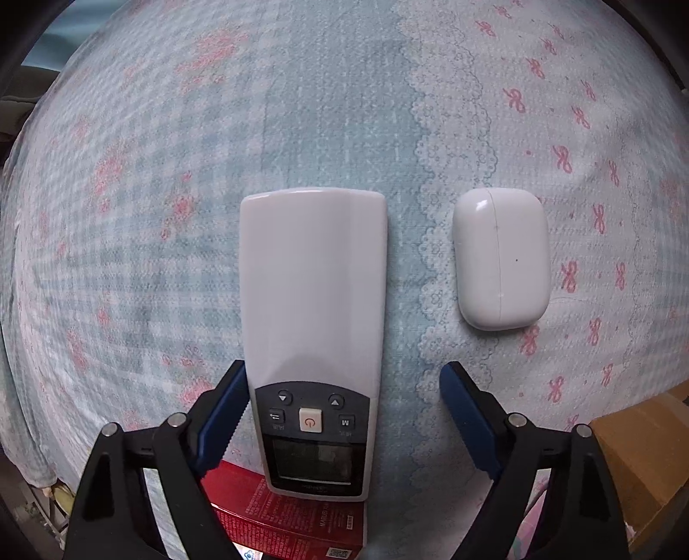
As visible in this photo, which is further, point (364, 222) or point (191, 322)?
point (191, 322)

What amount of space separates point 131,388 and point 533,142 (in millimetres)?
283

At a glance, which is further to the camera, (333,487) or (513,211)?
(333,487)

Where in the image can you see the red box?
[284,513]

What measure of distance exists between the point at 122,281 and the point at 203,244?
0.233 ft

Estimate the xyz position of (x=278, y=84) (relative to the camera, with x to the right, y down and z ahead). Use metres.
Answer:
(-0.033, -0.104, 0.097)

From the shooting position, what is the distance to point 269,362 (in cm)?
10.1

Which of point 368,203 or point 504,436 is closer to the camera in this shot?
point 504,436

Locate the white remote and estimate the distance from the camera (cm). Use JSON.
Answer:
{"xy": [312, 328], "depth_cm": 9.7}

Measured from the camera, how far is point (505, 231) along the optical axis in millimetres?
85

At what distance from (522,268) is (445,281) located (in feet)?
0.111

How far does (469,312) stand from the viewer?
96mm

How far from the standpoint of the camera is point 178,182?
10.9 centimetres

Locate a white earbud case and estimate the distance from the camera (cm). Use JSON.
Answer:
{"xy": [500, 259], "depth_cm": 8.7}

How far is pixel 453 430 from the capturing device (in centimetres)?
11.5

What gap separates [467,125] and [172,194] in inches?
5.87

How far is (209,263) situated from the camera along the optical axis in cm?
11.4

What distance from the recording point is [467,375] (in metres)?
0.095

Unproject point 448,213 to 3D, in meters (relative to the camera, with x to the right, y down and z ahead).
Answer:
(0.043, -0.034, 0.101)

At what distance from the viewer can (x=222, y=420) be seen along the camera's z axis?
78mm

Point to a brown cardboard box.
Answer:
(646, 465)
